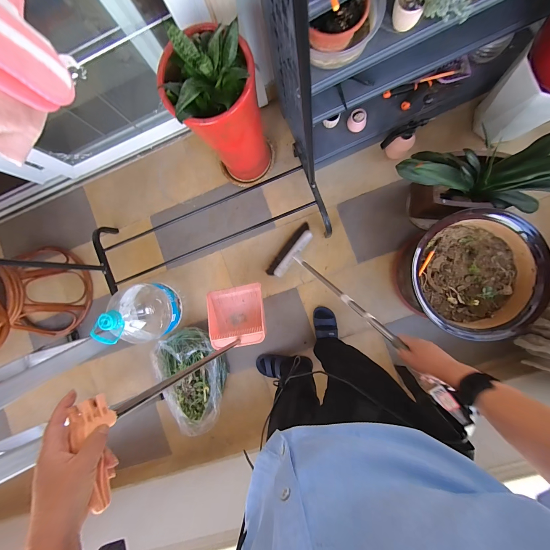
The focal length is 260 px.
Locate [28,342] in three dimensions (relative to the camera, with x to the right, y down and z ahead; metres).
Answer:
(-1.269, 0.349, 1.339)

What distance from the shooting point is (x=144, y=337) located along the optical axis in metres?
1.095

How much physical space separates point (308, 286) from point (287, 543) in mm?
1042

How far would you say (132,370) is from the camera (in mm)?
1269

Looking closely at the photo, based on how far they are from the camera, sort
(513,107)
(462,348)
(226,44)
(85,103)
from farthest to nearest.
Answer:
(85,103) > (462,348) > (513,107) > (226,44)

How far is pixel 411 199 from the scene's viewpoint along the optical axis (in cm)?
114.5

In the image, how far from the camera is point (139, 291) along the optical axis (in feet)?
3.560

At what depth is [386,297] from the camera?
1.182m

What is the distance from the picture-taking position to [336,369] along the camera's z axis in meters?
1.109

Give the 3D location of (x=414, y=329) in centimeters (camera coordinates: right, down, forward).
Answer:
(61.3, 24.0, 114.0)

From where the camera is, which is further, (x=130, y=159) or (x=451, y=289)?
(x=130, y=159)

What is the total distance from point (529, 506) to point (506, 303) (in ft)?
3.366

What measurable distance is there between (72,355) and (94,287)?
511mm

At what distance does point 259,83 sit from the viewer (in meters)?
1.113

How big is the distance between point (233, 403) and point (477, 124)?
167.4 cm

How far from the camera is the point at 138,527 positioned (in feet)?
3.011

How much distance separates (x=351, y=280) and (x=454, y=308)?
406mm

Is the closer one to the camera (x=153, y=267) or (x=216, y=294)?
(x=216, y=294)

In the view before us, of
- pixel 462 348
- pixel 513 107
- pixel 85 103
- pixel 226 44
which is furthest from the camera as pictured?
pixel 85 103

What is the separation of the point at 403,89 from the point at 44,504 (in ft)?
4.726

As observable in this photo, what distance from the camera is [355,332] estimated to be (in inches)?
46.56

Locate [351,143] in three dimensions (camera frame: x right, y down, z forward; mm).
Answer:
(324, -560, 1105)
